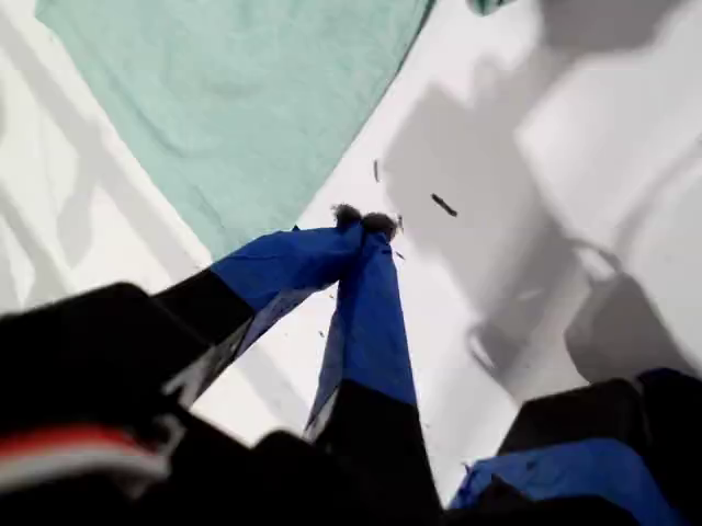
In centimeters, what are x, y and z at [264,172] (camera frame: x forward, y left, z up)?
(30.3, 4.7, 5.1)

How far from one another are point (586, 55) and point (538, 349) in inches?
5.20

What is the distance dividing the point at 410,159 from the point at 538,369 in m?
0.120

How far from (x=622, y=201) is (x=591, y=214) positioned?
1.3 cm

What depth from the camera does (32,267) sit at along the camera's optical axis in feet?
1.486

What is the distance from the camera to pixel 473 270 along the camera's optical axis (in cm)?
26.3

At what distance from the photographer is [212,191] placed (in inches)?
12.85

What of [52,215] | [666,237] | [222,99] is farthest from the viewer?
[52,215]

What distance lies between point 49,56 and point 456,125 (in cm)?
28.6

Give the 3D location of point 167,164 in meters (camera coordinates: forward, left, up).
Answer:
(0.339, 0.113, 0.062)

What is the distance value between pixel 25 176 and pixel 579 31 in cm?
39.8

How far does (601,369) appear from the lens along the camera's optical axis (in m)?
0.249

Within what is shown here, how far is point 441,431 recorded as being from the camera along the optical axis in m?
0.303

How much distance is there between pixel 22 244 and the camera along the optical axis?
45.0 centimetres

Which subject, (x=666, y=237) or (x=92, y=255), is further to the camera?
(x=92, y=255)

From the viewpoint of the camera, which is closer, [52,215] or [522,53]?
[522,53]

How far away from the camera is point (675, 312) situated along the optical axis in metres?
0.226

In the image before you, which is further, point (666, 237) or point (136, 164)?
point (136, 164)

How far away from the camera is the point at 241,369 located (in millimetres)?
365

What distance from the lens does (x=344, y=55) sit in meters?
0.259

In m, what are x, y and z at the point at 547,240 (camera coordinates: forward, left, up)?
(0.242, -0.090, 0.010)

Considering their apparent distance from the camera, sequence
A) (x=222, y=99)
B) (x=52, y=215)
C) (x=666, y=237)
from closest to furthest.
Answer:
(x=666, y=237), (x=222, y=99), (x=52, y=215)

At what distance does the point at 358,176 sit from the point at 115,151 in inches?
7.17
